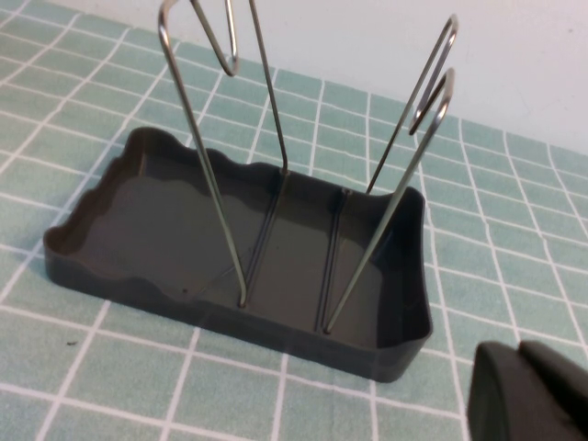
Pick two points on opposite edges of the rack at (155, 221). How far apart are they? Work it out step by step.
Physical size ≈ 24.5 cm
Edge pixels: (106, 170), (423, 199)
Size in pixels = √((423 - 106)² + (199 - 170)²) = 318 px
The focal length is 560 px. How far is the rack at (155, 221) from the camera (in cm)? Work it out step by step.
Distance = focal length × physical size / size in pixels = 560 × 24.5 / 318 = 43.1 cm
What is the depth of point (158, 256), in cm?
37.8
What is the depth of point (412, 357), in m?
0.337
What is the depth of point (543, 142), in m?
0.712
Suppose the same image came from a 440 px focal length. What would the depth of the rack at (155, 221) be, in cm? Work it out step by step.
Distance = focal length × physical size / size in pixels = 440 × 24.5 / 318 = 33.9 cm
